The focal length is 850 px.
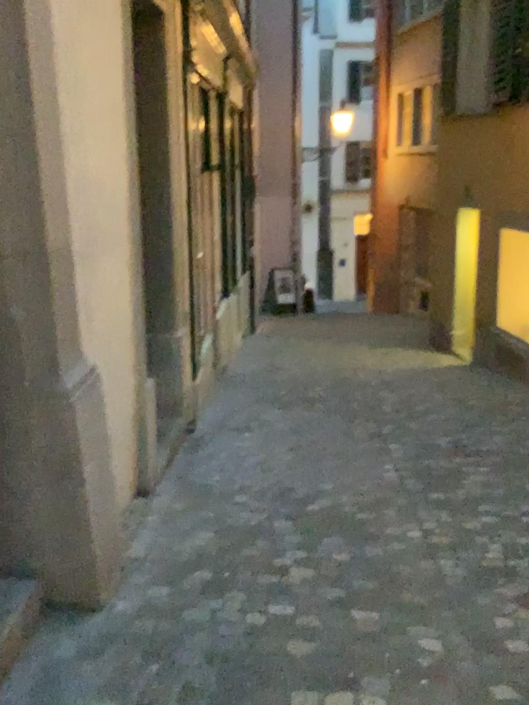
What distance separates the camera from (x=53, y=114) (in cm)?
279

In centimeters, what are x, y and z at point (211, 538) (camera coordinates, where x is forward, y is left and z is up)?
(381, 24, -84)

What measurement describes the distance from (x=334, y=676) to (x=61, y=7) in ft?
8.59

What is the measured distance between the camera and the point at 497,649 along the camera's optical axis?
2.84 metres

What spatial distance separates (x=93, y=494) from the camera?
9.90 ft

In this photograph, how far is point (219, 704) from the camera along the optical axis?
7.95 feet

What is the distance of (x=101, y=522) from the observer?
3.05 m

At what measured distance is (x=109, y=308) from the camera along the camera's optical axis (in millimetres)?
3707

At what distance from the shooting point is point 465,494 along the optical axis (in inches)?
182

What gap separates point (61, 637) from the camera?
278 centimetres

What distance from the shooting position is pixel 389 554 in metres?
3.70

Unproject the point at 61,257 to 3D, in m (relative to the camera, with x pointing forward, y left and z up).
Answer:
(2.89, 0.69, 0.33)

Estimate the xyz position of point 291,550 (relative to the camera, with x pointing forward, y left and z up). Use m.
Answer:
(3.69, -0.12, -0.86)
